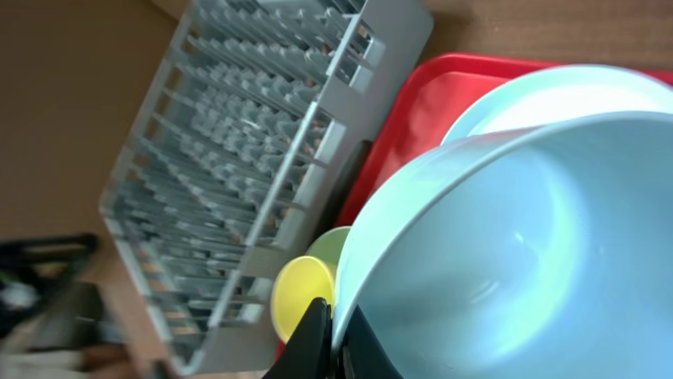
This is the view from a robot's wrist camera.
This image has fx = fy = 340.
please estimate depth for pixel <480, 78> Approximately 13.3 inches
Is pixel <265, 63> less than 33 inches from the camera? Yes
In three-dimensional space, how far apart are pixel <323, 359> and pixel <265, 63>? Approximately 19.7 inches
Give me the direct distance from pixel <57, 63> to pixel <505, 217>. Approximately 31.5 inches
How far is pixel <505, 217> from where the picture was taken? Approximately 5.3 inches
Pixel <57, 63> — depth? Approximately 24.7 inches
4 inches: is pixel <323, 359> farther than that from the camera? No
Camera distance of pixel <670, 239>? Approximately 4.4 inches
